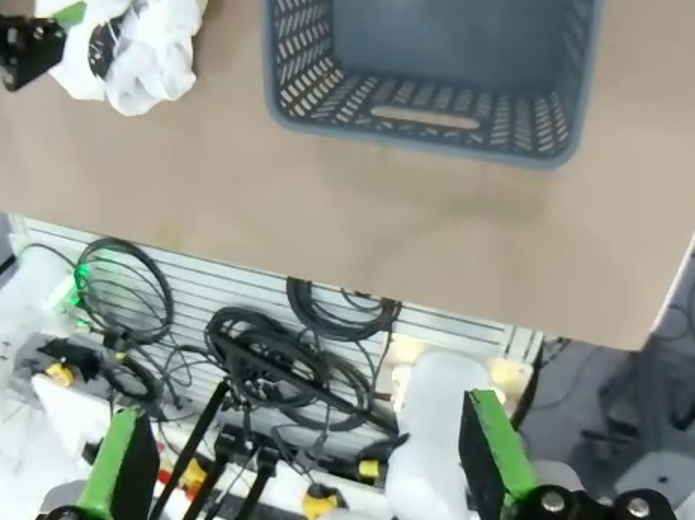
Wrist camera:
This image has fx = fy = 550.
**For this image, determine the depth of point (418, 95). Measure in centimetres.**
44.3 centimetres

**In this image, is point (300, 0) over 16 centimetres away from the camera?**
Yes

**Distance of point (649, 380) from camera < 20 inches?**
No

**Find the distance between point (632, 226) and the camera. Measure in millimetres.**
485 millimetres

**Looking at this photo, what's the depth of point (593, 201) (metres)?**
0.486 metres

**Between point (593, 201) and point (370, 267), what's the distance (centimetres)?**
25.4 centimetres

